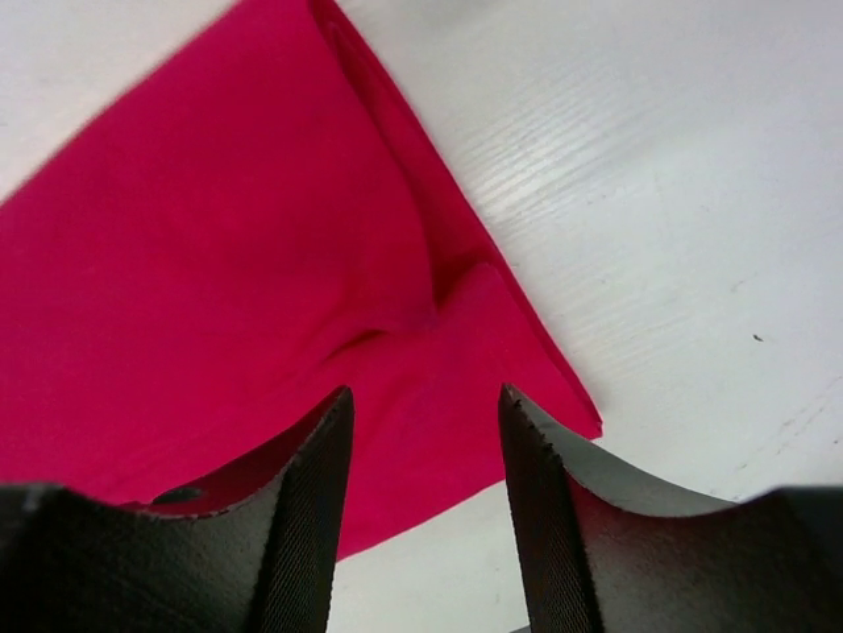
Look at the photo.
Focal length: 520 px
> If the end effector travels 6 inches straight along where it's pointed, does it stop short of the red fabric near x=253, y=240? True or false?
false
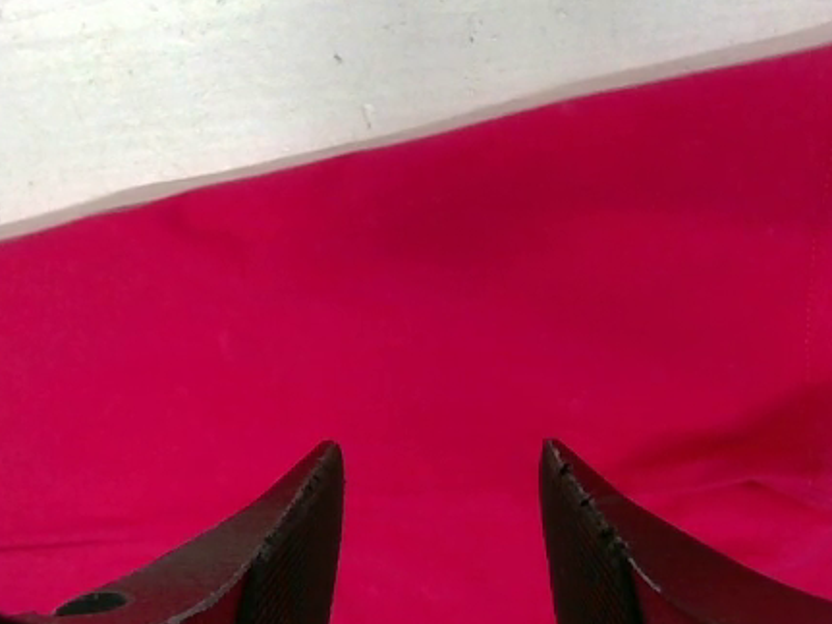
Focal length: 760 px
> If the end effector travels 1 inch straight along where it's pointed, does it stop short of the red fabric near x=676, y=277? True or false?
true
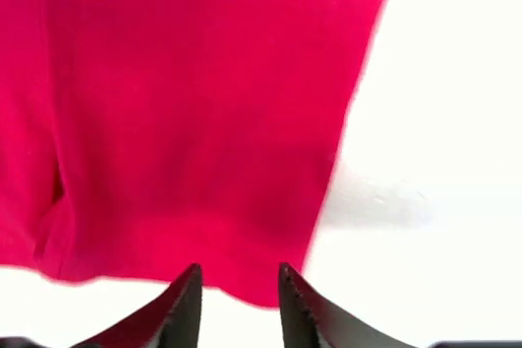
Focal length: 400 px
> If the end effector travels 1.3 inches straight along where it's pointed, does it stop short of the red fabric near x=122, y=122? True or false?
true
